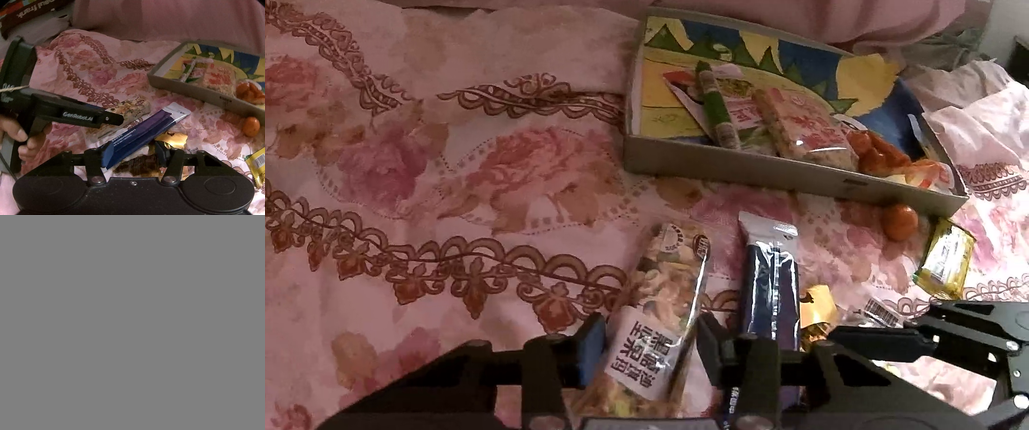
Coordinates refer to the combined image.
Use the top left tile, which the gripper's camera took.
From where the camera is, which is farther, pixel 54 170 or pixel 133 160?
pixel 133 160

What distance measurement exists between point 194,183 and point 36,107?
0.421ft

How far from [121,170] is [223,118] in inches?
7.41

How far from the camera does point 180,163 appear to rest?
0.233 feet

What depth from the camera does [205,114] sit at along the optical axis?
0.194 m

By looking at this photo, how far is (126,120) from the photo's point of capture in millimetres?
221

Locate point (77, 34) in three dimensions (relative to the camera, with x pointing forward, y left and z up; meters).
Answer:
(0.454, 0.268, 0.376)

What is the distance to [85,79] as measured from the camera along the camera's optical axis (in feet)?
1.391

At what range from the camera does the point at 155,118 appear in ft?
0.665

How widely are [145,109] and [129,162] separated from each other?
0.340ft

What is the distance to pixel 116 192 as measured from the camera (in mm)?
47

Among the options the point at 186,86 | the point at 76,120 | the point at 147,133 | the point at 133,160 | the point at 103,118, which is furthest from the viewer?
the point at 186,86

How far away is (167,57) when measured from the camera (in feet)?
1.046

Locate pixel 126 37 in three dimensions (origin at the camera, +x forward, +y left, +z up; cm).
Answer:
(72.3, 5.3, 51.9)

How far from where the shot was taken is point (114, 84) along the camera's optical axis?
0.355 meters

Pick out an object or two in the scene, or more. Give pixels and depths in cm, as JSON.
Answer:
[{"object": "dark blue packet", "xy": [145, 130], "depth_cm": 18.9}]

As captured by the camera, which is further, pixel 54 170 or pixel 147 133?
pixel 147 133

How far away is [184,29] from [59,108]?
0.634 metres
